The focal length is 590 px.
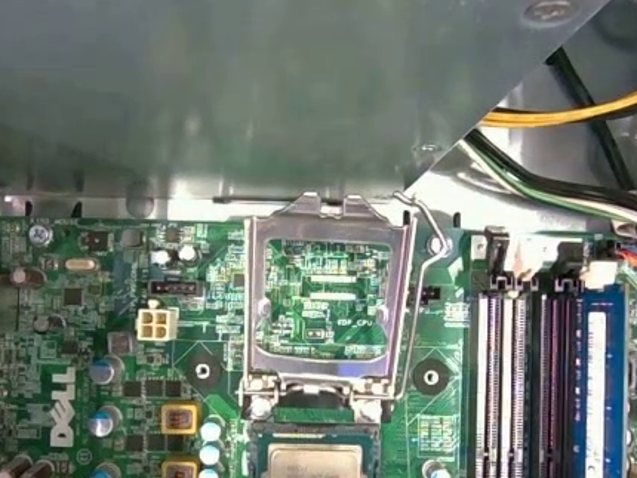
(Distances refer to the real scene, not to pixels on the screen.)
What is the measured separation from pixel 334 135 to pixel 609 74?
0.142 metres

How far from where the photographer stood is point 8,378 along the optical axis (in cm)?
18.5

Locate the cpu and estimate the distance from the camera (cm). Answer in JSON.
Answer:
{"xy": [314, 472], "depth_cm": 18.2}

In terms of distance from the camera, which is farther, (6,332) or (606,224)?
(606,224)

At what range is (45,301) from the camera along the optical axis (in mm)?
189

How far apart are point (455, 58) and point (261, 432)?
0.456 ft

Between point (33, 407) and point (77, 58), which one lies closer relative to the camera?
point (77, 58)

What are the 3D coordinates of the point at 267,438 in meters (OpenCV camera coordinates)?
(-0.016, 0.065, 0.184)

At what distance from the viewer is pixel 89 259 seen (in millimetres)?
190

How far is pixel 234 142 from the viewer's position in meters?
0.130

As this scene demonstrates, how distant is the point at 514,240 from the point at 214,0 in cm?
14.0

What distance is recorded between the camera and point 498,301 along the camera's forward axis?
19.2cm

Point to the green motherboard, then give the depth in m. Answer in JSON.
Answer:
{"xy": [95, 372], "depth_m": 0.177}

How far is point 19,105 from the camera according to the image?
0.105m

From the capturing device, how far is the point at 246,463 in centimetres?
18.6

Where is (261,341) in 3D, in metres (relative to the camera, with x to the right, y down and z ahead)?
(-0.019, 0.034, 0.190)

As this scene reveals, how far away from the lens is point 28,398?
0.185 meters

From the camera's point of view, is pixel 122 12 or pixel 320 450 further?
pixel 320 450

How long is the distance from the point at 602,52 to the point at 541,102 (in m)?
0.029
